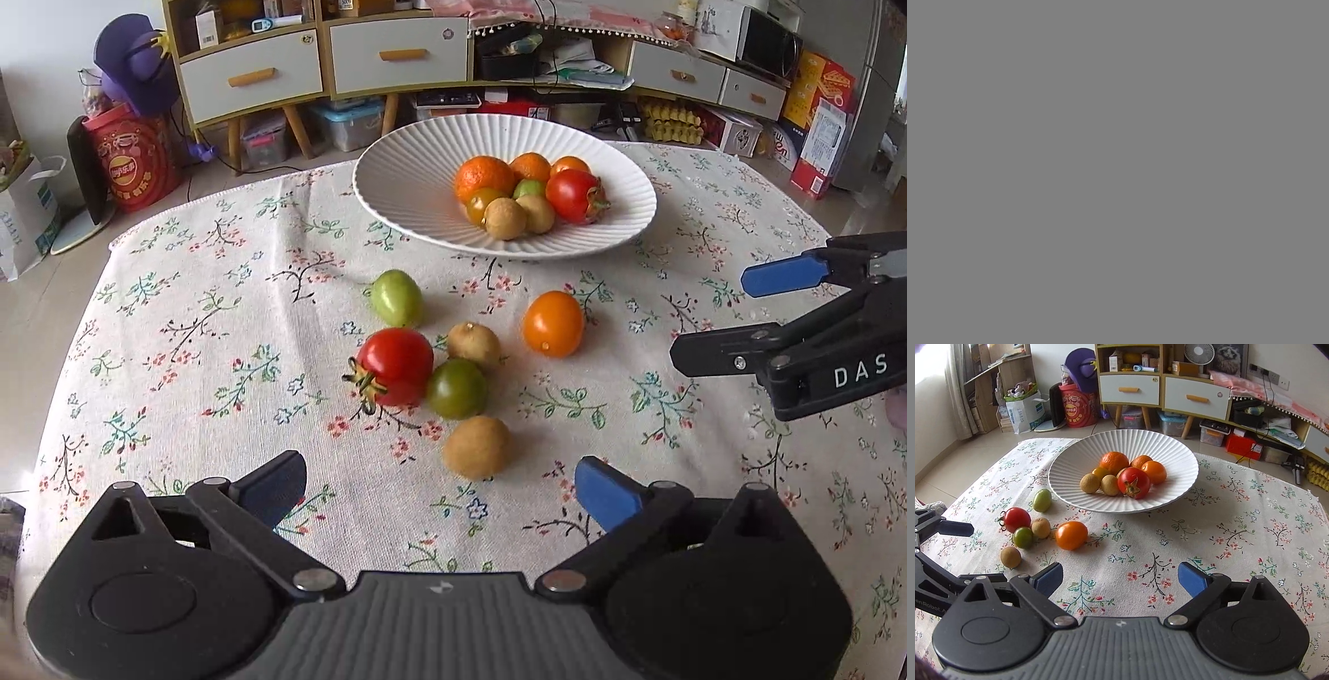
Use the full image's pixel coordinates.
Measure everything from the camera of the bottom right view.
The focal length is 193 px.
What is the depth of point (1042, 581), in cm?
9.8
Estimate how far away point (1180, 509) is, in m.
0.249
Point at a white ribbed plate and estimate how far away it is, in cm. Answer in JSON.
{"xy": [1076, 489], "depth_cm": 24.4}
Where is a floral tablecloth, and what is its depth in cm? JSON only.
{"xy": [1238, 525], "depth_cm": 22.6}
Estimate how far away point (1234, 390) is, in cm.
69.6
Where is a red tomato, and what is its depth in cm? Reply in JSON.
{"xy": [1133, 482], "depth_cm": 20.7}
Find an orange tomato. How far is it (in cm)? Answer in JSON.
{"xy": [1071, 535], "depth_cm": 20.3}
